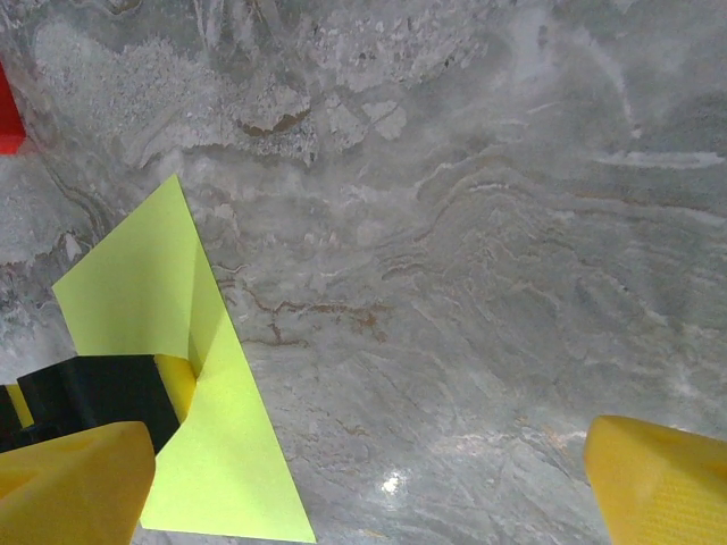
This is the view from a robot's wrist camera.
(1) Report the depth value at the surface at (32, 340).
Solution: 0.377 meters
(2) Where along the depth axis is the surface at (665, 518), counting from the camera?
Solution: 0.071 meters
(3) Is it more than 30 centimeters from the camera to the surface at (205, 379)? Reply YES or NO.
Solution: NO
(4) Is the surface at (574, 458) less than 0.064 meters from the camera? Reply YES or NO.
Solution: NO
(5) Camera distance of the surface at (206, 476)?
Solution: 0.254 meters
